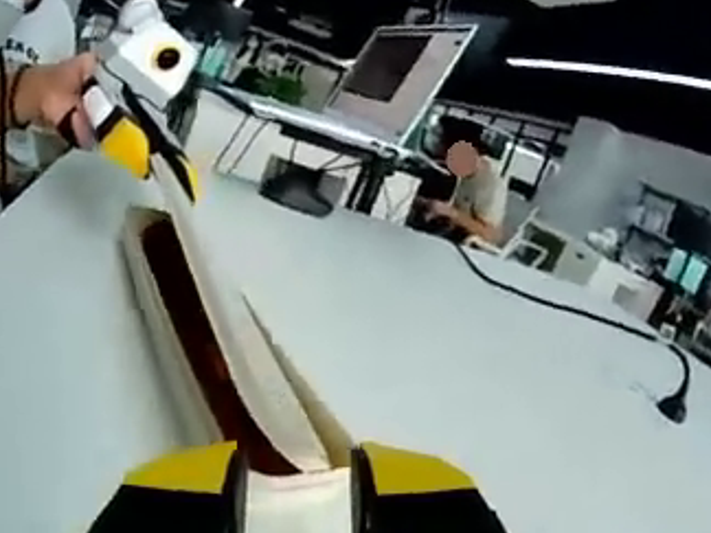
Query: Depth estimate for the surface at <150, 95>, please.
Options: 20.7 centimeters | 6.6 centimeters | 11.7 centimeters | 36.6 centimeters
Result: 36.6 centimeters
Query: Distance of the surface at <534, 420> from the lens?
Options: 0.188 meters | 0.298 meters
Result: 0.298 meters
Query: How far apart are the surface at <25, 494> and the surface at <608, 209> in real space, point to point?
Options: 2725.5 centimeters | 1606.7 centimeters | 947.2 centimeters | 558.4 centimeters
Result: 558.4 centimeters
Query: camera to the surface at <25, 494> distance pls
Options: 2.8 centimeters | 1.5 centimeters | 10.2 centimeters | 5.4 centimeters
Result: 10.2 centimeters
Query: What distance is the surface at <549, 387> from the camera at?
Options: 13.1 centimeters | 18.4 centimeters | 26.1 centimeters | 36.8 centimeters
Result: 36.8 centimeters
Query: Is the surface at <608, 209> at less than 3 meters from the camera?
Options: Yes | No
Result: No
